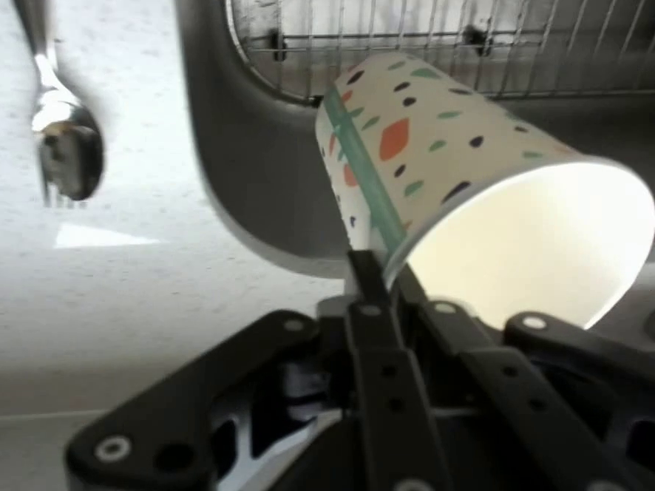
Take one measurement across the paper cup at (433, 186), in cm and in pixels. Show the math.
Physical size ≈ 12.1 cm
Edge pixels: (316, 125), (627, 288)
Size in pixels = √((627 - 316)² + (288 - 125)²) = 351 px
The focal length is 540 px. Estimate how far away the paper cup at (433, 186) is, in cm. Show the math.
Depth = focal length · physical size / size in pixels = 540 · 12.1 / 351 = 18.6 cm
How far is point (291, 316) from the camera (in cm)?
12.1
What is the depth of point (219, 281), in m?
0.347
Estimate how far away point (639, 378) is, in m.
0.101
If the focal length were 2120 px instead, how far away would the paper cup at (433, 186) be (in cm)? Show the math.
Depth = focal length · physical size / size in pixels = 2120 · 12.1 / 351 = 73.1 cm
